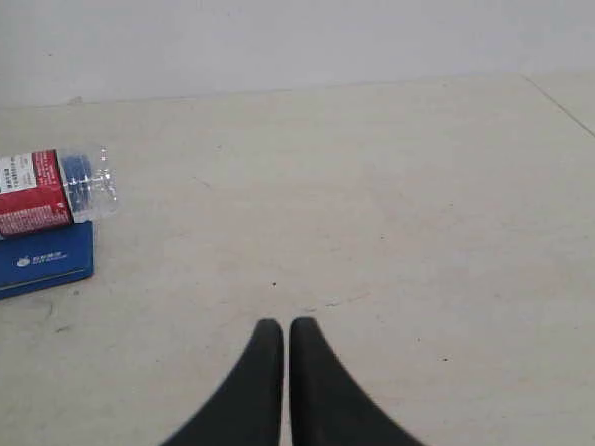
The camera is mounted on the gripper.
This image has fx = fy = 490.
<question>Could you tell me how far to the left or right the blue binder at x=14, y=266 is from the fingers, in centimeters? No need to be exact.</question>
<answer>left: 20 centimeters</answer>
<question>With 50 centimeters more along my pointing direction, would I still be short of the blue binder at x=14, y=266?</question>
<answer>no</answer>
